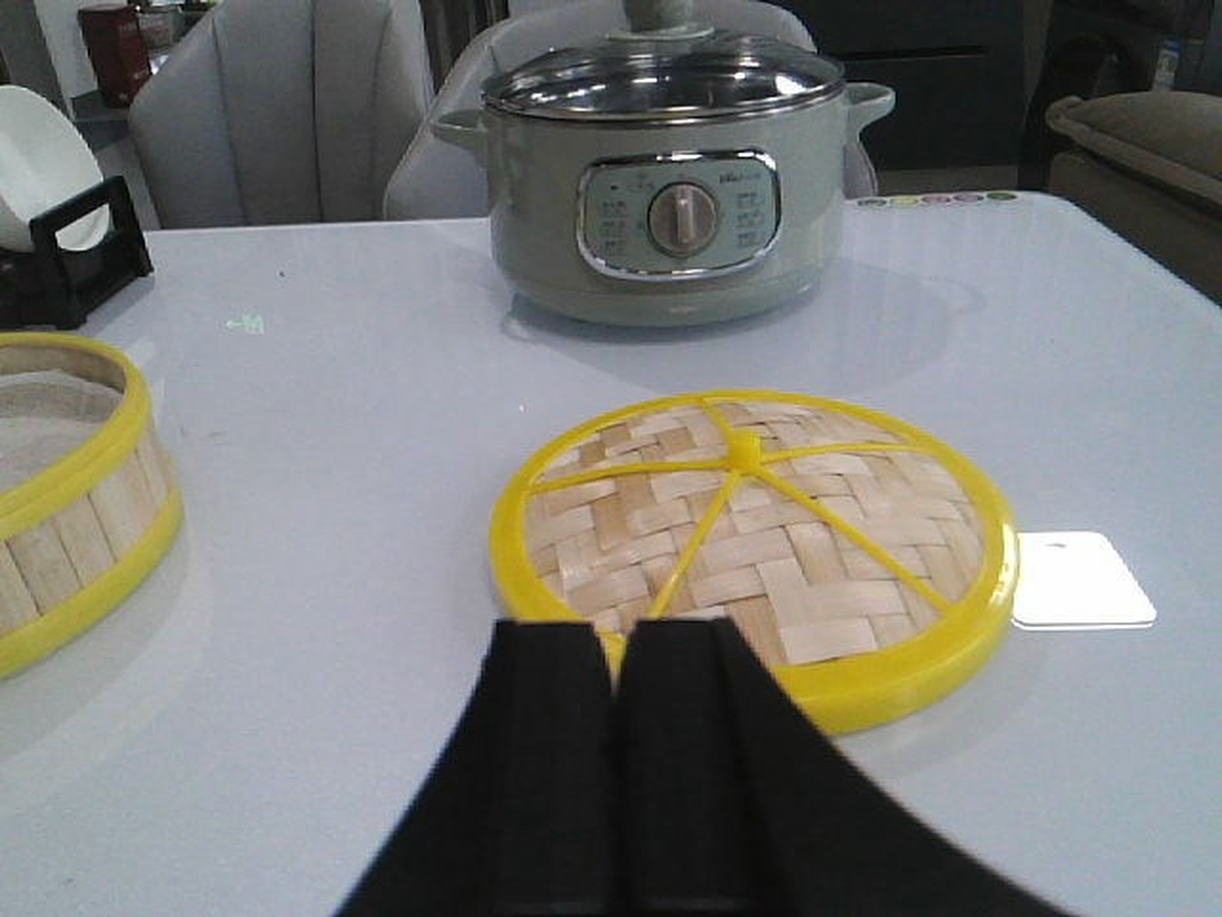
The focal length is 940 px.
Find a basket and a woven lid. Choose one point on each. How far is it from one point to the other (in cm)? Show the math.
Basket: at (67, 497), depth ~ 37.1 cm
Woven lid: at (755, 543), depth ~ 35.7 cm
Difference across the image ~ 26.7 cm
Depth difference = 37.1 - 35.7 = 1.4 cm
Total distance = sqrt(difference across the image**2 + depth difference**2) = sqrt(26.7**2 + 1.4**2) = 26.7 cm
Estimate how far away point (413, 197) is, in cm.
92.1
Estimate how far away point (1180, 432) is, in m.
0.48
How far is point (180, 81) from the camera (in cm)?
143.3
